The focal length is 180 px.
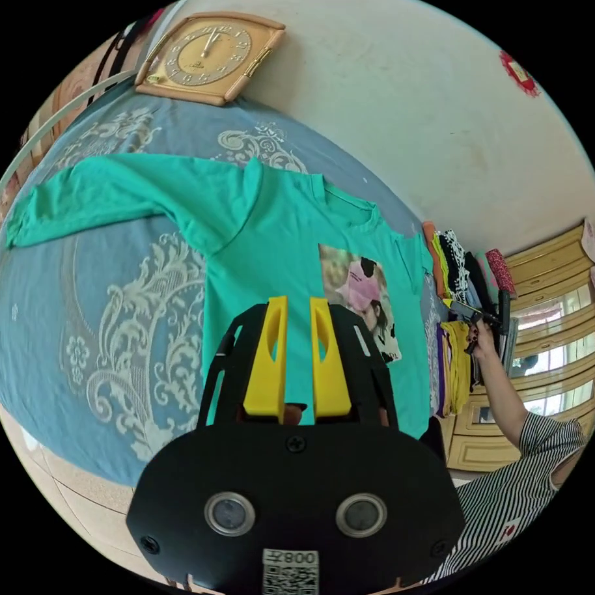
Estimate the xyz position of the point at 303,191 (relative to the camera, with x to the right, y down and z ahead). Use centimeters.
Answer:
(1.7, -27.9, 43.8)

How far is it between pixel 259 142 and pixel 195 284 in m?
0.461

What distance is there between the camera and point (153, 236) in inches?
9.21

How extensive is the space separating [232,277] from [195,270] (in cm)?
6.3

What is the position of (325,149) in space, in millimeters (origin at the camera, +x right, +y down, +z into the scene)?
(110, -585, 586)

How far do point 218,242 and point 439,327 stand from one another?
0.958 metres

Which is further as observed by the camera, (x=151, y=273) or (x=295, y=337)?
(x=295, y=337)

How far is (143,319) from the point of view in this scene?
20.4cm

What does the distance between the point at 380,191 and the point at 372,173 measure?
0.417 ft

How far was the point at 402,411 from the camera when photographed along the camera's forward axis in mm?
429

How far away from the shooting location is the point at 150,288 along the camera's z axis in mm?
219

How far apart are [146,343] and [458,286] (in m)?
1.178

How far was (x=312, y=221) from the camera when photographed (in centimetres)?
42.3

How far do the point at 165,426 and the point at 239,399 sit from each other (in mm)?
242

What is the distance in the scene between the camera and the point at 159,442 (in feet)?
0.522

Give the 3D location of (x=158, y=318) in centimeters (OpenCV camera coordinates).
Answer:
(-19.8, 2.8, 21.6)

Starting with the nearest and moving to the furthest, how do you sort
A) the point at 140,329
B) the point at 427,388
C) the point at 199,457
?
the point at 199,457, the point at 140,329, the point at 427,388

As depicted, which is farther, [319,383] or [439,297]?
[439,297]

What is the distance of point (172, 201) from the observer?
22.9 centimetres

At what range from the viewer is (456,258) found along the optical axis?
76.2 cm

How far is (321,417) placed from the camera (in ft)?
0.194

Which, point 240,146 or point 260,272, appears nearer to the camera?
point 260,272

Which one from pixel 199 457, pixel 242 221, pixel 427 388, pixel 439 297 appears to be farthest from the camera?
pixel 439 297
